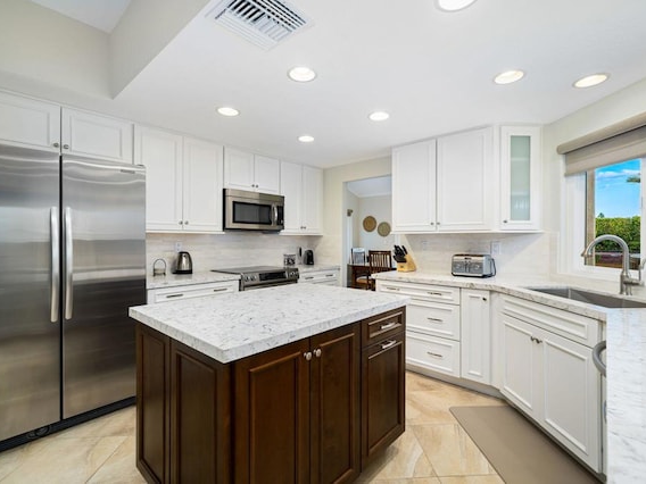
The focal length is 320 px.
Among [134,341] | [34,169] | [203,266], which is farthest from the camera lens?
[203,266]

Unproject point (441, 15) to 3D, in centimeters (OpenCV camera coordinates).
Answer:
(54, -102, 141)

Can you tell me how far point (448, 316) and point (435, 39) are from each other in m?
2.10

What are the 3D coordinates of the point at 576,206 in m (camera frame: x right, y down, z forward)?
(2.09, -0.30, 2.56)

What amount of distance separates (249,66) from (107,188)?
1360mm

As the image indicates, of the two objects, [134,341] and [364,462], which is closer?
[364,462]

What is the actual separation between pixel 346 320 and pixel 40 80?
7.98ft

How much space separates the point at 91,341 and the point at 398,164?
3.05 meters

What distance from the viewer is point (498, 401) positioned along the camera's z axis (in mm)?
2488

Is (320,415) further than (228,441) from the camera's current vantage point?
Yes

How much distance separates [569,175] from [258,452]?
2945 millimetres

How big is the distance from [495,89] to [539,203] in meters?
1.20

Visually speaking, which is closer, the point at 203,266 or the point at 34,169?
the point at 34,169

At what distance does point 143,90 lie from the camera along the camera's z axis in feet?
7.17

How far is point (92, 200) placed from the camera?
7.40 ft

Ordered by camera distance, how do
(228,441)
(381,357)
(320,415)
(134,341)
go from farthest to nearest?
(134,341) → (381,357) → (320,415) → (228,441)

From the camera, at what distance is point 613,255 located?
2.29 meters

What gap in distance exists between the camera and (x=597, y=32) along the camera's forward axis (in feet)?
4.93

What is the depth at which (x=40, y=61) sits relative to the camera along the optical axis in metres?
2.08

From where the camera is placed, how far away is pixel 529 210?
107 inches

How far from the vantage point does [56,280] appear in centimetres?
208

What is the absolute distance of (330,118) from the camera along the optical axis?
8.73 ft

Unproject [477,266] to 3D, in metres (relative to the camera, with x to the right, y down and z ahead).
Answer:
(1.43, 0.23, 2.90)
